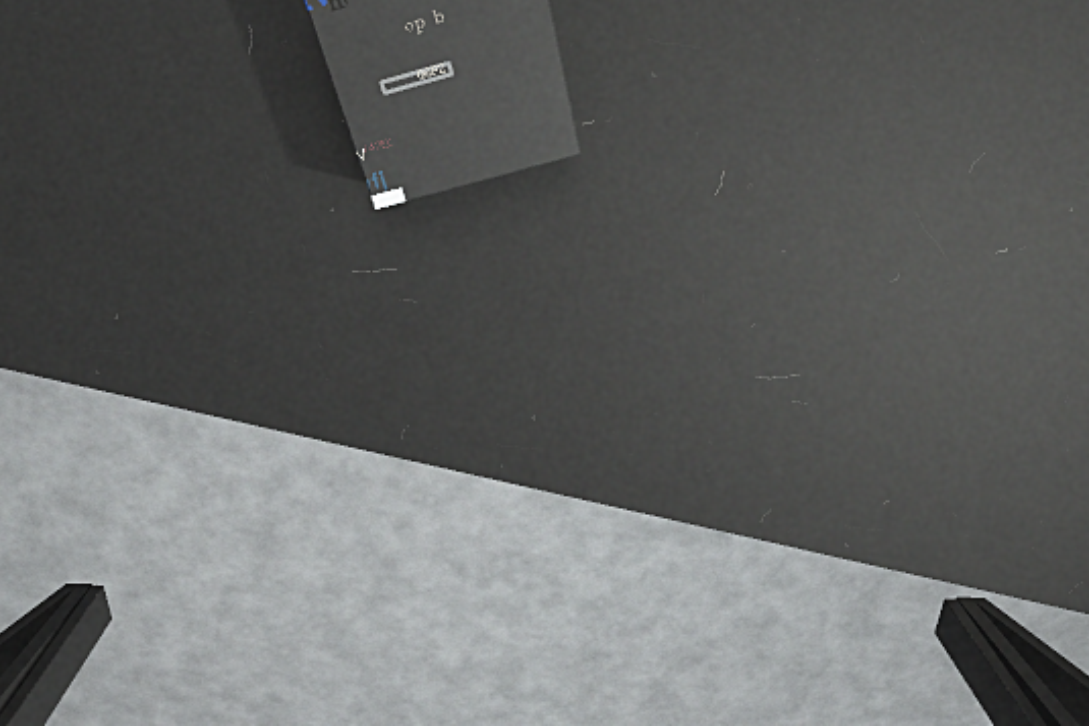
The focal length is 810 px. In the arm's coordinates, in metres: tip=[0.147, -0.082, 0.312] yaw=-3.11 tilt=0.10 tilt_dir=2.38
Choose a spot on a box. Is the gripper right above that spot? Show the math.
Box: at (444, 86)
Spot straight below the gripper: (472, 128)
Offset right in the picture ≈ -0.011 m
Offset up in the picture ≈ 0.015 m
Picture right, in the arm's axes = (cos(yaw), sin(yaw)) = (cos(-3.11), sin(-3.11)) = (-1.000, -0.032)
Picture up, in the arm's axes = (-sin(yaw), cos(yaw)) = (0.032, -1.000)
Move = offset right × picture right + offset up × picture up = -0.011 × (-1.000, -0.032) + 0.015 × (0.032, -1.000) = (0.011, -0.015) m
Goal = tip + move = (0.147, -0.082) + (0.011, -0.015) = (0.158, -0.097) m
Distance to move = √(0.011² + (-0.015)²) = 0.019 m
Lined up (within 0.02 m)? 0.019 < 0.02, so yes
